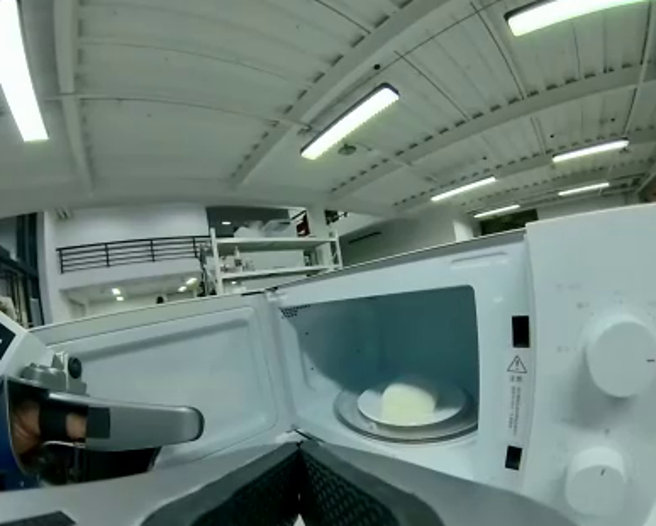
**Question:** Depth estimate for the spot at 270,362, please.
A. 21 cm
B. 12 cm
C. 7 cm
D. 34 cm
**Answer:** D

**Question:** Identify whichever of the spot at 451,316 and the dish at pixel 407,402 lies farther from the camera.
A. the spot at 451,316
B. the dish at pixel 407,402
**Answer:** A

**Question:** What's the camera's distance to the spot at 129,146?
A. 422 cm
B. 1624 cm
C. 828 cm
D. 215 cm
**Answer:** D

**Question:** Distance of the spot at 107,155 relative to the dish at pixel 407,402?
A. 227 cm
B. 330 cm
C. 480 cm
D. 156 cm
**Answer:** B

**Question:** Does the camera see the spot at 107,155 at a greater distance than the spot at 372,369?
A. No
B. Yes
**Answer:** B

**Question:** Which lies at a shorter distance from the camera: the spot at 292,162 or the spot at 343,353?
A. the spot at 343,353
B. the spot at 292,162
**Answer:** A

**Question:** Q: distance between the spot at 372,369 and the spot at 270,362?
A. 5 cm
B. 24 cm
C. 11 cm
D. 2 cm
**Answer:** B

